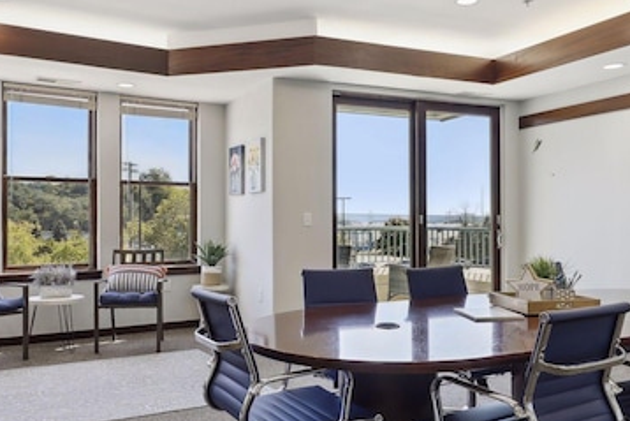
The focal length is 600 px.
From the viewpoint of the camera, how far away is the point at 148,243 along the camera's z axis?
641cm

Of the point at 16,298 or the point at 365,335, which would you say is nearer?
the point at 365,335

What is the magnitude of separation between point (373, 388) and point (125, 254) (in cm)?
437

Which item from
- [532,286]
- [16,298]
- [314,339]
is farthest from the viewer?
[16,298]

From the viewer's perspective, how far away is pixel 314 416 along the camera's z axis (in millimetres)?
2172

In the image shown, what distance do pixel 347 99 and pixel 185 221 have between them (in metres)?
2.23

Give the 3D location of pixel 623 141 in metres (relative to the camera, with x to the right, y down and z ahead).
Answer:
(2.83, -0.62, 5.69)

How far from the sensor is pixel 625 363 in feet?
6.94

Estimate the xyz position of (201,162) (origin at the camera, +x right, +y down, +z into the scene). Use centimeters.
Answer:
(-127, -52, 663)

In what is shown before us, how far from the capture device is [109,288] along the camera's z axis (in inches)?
224

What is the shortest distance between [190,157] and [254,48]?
77.8 inches

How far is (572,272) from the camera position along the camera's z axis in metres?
6.22

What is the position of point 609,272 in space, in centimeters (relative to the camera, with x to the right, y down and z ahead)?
(278, 59, 580)

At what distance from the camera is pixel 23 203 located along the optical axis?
19.0 ft

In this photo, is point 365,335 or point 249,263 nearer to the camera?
point 365,335

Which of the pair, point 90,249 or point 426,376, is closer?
point 426,376

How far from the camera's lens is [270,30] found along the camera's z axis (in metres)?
5.08

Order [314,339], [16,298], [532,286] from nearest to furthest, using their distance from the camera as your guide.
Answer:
[314,339], [532,286], [16,298]

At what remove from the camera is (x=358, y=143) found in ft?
20.0

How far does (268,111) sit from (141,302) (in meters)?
2.10

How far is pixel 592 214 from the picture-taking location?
6.00 meters

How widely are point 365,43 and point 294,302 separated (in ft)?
7.87

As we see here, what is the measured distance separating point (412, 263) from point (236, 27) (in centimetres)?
293
